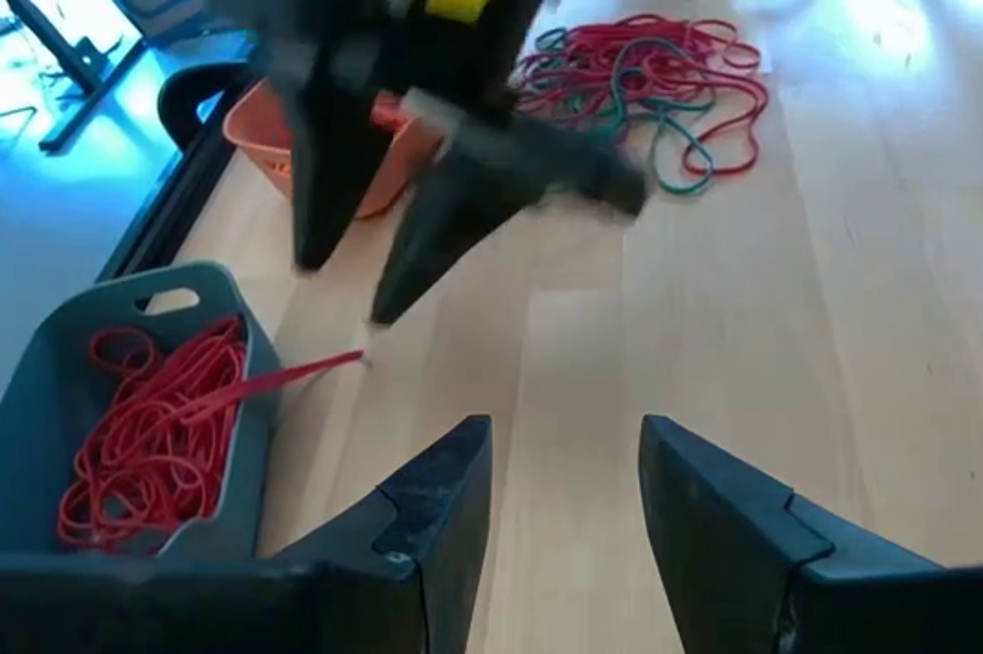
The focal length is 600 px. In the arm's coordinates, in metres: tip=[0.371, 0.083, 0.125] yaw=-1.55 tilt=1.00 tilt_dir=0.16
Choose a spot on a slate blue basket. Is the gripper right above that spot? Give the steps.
Slate blue basket: pixel (2, 517)
Spot straight below the gripper: (625, 608)
Error right in the image ~ -0.246 m
Error up in the image ~ 0.036 m
Image right, in the arm's axes = (cos(yaw), sin(yaw)) = (cos(-1.55), sin(-1.55)) = (0.021, -1.000)
Image up, in the arm's axes = (-sin(yaw), cos(yaw)) = (1.000, 0.021)
Move = error right * image right + error up * image up = -0.246 * (0.021, -1.000) + 0.036 * (1.000, 0.021) = (0.031, 0.247) m
New position = tip + move = (0.371, 0.083) + (0.031, 0.247) = (0.402, 0.330) m
Distance to move = sqrt(0.031**2 + 0.247**2) = 0.249 m
Lined up (within 0.02 m)? 0.249 >= 0.02, so no
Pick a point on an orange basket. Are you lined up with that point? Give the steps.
Orange basket: pixel (256, 129)
Spot straight below the gripper: (625, 608)
Error right in the image ~ -0.188 m
Error up in the image ~ 0.266 m
Image right, in the arm's axes = (cos(yaw), sin(yaw)) = (cos(-1.55), sin(-1.55)) = (0.021, -1.000)
Image up, in the arm's axes = (-sin(yaw), cos(yaw)) = (1.000, 0.021)
Move = error right * image right + error up * image up = -0.188 * (0.021, -1.000) + 0.266 * (1.000, 0.021) = (0.262, 0.194) m
New position = tip + move = (0.371, 0.083) + (0.262, 0.194) = (0.633, 0.277) m
Distance to move = sqrt(0.262**2 + 0.194**2) = 0.326 m
Lined up (within 0.02 m)? 0.326 >= 0.02, so no
